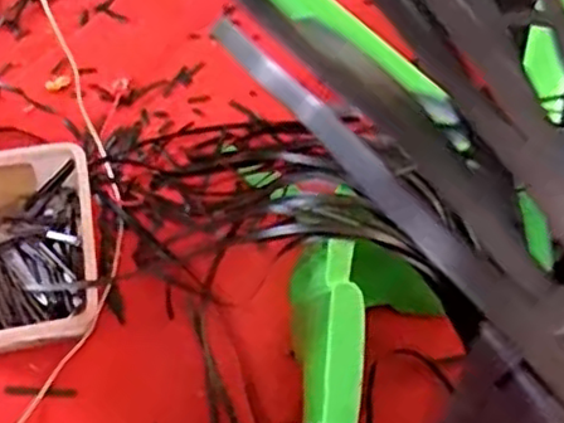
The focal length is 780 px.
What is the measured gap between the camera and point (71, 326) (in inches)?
35.29

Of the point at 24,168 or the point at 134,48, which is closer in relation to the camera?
the point at 24,168

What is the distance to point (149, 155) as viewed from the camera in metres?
1.09

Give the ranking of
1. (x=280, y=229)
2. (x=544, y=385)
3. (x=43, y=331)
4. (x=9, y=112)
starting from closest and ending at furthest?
(x=544, y=385), (x=280, y=229), (x=43, y=331), (x=9, y=112)

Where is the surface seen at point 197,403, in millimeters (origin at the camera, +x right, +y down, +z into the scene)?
(-101, 229, 914)

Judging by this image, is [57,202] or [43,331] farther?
[57,202]

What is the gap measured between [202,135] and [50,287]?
1.001 feet

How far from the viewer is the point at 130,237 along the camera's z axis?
102.1cm

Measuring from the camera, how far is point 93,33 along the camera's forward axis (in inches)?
49.74

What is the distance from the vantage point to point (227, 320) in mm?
945

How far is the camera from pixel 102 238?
1.02 meters

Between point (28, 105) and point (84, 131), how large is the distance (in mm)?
132

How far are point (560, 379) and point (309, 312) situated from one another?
1.880 feet

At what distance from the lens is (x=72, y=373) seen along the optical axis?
2.975 ft

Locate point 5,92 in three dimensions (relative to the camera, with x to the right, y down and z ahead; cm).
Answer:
(-43.0, -18.6, 118.6)

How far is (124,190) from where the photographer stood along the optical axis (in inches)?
41.72

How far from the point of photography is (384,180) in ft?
0.71

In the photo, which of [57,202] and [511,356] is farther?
[57,202]

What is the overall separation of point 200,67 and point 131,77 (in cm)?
10.9

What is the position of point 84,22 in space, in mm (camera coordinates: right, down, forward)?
(-327, -315, 1278)

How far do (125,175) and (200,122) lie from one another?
139mm

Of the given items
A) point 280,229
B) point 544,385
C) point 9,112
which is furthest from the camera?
point 9,112

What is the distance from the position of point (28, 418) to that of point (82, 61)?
1.899 ft
